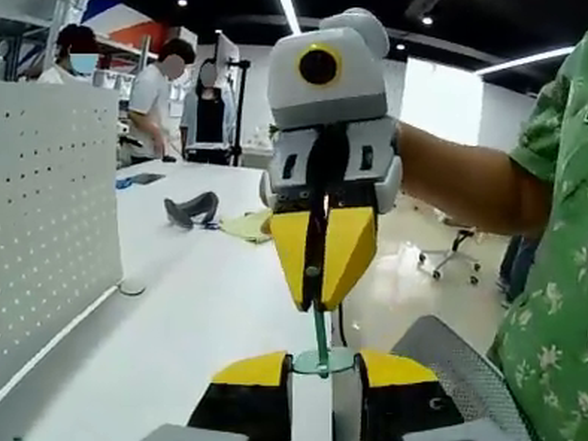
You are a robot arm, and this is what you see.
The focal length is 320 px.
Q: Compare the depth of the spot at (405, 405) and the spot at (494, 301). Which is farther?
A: spot at (494, 301)
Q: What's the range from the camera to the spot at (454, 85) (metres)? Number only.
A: 4.76
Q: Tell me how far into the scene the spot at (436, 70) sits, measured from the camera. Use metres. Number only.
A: 4.75
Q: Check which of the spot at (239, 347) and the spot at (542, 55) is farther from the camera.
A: spot at (542, 55)
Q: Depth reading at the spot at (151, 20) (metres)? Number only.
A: 3.64
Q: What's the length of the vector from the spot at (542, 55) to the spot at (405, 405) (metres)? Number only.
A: 5.23
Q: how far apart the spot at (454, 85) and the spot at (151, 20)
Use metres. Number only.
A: 5.19
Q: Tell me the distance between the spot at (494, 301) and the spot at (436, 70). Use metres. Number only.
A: 4.41
